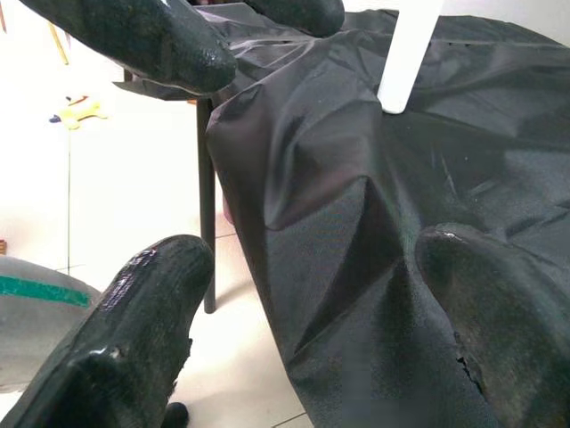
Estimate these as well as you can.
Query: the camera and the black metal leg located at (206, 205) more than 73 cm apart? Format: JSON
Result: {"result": false}
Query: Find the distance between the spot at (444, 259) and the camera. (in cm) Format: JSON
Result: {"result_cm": 8.8}
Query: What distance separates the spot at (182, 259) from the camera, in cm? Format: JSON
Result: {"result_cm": 8.3}
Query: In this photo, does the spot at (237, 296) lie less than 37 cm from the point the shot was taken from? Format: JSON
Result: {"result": false}
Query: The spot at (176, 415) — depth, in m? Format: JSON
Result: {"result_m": 0.678}
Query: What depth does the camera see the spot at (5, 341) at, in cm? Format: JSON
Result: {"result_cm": 24.3}
